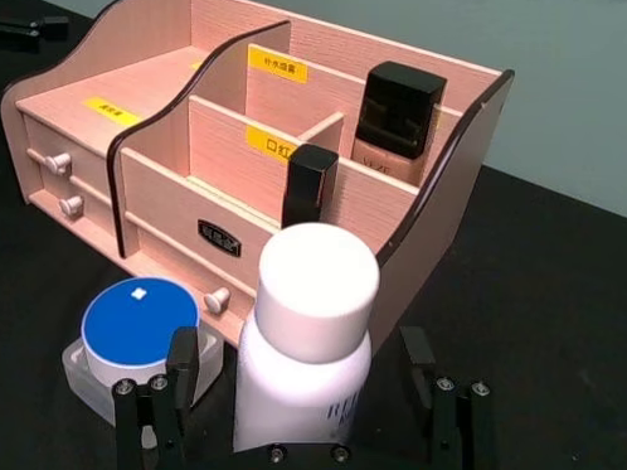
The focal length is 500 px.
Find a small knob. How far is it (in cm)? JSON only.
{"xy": [58, 163], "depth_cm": 32.0}
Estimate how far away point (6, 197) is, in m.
0.382
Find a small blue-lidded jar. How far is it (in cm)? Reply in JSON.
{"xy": [131, 320], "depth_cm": 23.1}
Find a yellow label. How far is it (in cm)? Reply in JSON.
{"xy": [282, 66], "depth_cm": 33.6}
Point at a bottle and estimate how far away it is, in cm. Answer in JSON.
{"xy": [305, 342], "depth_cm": 13.8}
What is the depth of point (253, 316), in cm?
15.8
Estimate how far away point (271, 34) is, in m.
0.364
